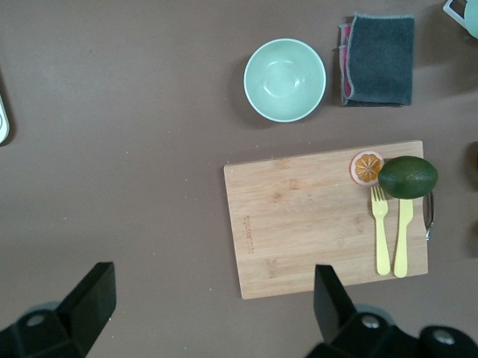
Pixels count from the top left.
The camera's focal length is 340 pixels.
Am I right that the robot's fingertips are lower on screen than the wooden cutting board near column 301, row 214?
Yes.
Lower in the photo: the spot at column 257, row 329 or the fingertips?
The spot at column 257, row 329 is lower in the photo.
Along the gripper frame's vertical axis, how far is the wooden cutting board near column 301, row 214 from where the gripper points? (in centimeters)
Move the gripper 9.4 centimeters down.
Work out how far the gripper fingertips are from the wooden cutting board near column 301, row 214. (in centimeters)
That's about 41.9 centimeters.
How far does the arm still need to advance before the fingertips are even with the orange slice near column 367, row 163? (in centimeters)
38.6 centimeters along the approach axis.
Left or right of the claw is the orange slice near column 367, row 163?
Right, I think.
